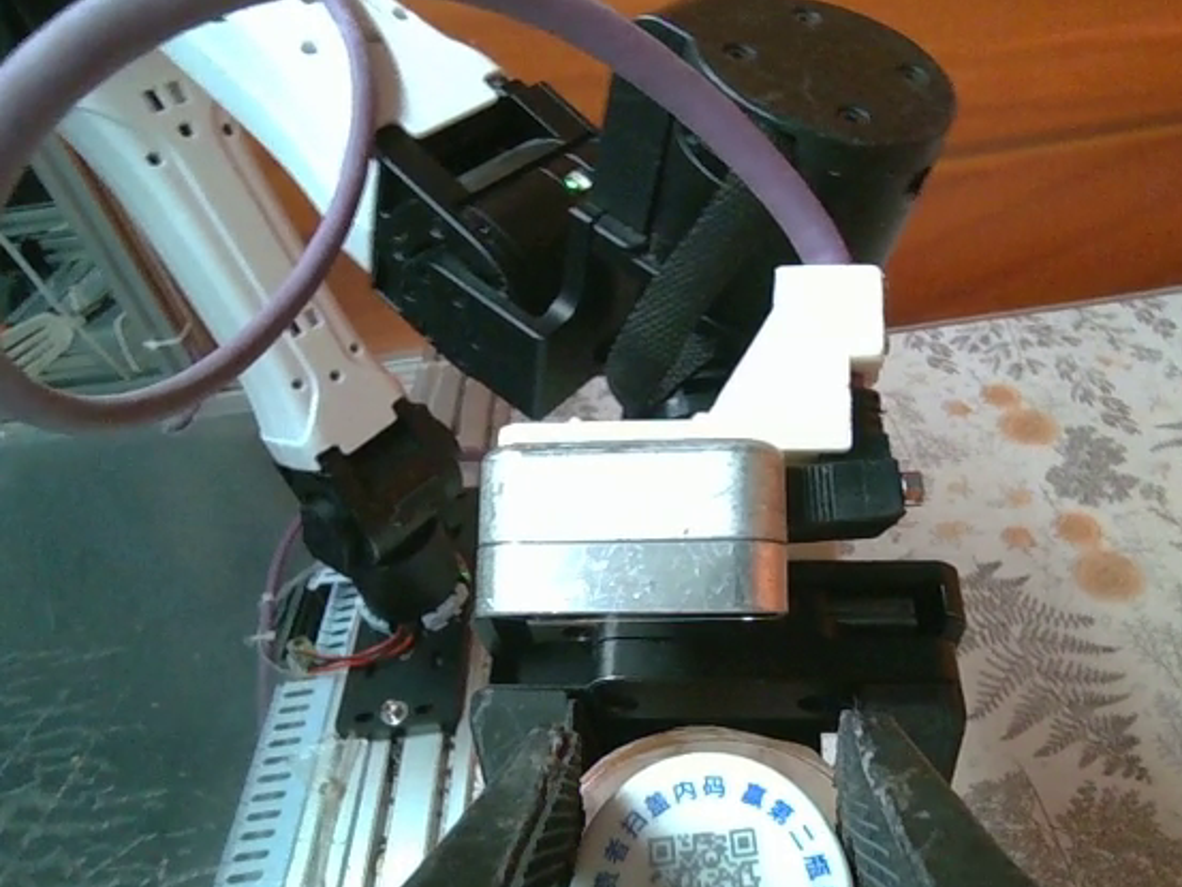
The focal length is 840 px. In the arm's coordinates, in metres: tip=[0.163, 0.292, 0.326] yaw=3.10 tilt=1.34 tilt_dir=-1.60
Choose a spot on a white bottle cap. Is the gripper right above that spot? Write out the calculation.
White bottle cap: at (717, 883)
Going straight down, the gripper lands: below the image
Gap right in the image ≈ 0.001 m
Gap up in the image ≈ -0.016 m (measured in the arm's xy plane; from this camera angle, the point appears above the landing spot)
Image right, in the arm's axes = (cos(yaw), sin(yaw)) = (cos(3.10), sin(3.10)) = (-0.999, 0.042)
Image up, in the arm's axes = (-sin(yaw), cos(yaw)) = (-0.042, -0.999)
Move = gap right × image right + gap up × image up = 0.001 × (-0.999, 0.042) + (-0.016) × (-0.042, -0.999) = (0.000, 0.016) m
Goal = tip + move = (0.163, 0.292) + (0.000, 0.016) = (0.163, 0.308) m
Distance to move = √(0.000² + 0.016²) = 0.016 m
Lined up (within 0.02 m)? 0.016 < 0.02, so yes
